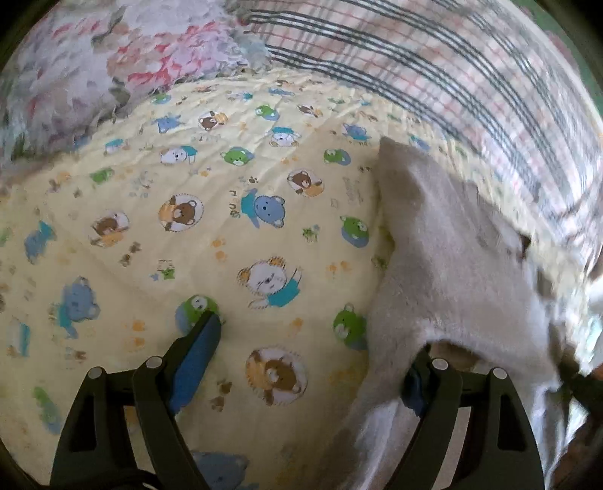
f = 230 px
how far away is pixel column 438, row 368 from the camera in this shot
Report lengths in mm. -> 67 millimetres
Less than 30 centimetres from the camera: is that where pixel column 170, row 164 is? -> yes
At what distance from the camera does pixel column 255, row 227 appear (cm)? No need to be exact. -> 14 centimetres
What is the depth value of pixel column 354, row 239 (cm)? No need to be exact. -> 15 centimetres
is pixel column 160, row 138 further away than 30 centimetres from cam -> no
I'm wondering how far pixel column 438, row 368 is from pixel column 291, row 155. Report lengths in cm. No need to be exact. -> 18 centimetres
